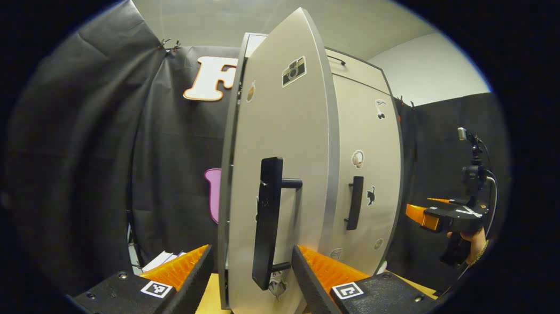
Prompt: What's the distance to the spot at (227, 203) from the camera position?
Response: about 30.2 cm

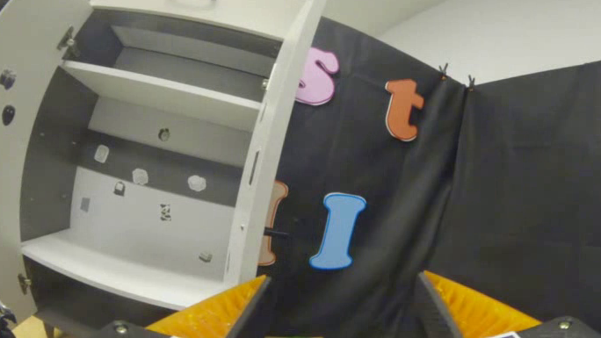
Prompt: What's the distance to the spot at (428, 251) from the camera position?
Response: about 96.7 cm

